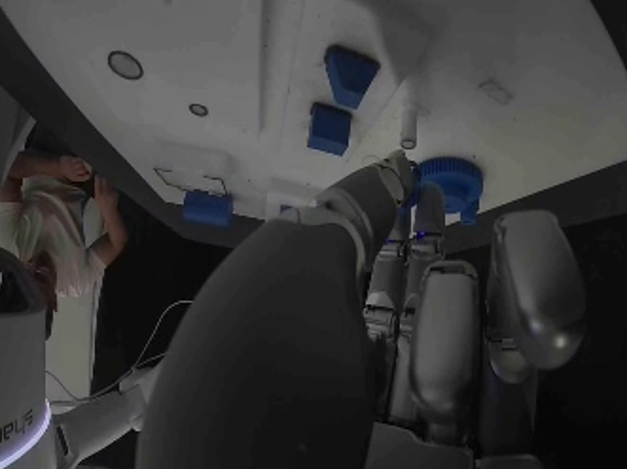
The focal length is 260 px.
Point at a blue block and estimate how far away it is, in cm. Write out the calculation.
Position in the image: (351, 74)
Edge pixels: (334, 97), (356, 53)
Size in pixels = sqrt((356 - 334)^2 + (97 - 53)^2) = 49 px
True size ≈ 2.0 cm
Distance from the camera = focal length * true size / size in pixels = 260 * 2.0 / 49 = 10.6 cm
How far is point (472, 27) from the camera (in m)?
0.083
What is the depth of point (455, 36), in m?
0.090
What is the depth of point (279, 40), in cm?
10.5
